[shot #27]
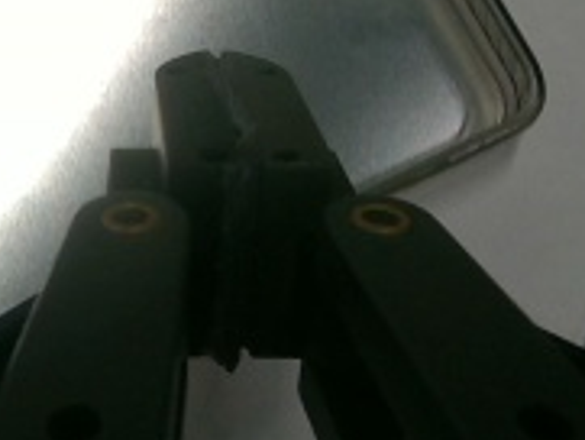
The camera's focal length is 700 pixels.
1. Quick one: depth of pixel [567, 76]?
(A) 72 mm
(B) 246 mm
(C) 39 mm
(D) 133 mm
D
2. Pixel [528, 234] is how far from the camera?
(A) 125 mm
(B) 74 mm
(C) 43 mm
A
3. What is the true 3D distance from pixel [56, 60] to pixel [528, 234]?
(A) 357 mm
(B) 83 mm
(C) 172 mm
B
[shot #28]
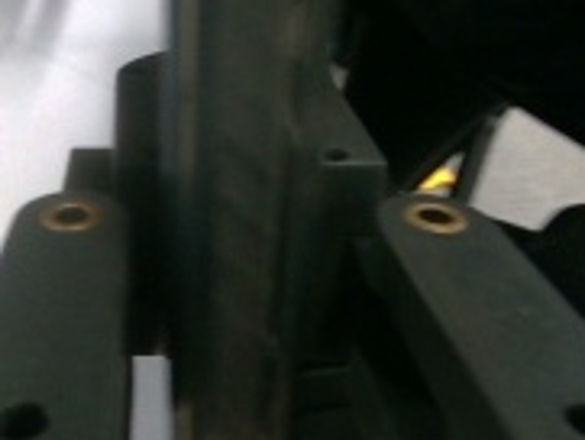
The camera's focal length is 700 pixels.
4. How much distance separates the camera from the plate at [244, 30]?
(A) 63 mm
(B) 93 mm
A
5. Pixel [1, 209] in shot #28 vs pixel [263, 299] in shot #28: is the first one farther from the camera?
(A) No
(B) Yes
B
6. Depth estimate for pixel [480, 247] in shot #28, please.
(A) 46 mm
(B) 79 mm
B
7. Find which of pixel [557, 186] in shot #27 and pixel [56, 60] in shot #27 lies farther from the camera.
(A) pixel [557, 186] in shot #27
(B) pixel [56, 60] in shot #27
A
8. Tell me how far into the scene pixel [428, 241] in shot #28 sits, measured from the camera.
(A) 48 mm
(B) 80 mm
B
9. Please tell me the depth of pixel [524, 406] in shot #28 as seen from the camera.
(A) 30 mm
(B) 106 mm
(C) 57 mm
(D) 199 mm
C
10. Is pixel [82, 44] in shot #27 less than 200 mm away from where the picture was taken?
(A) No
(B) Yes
B
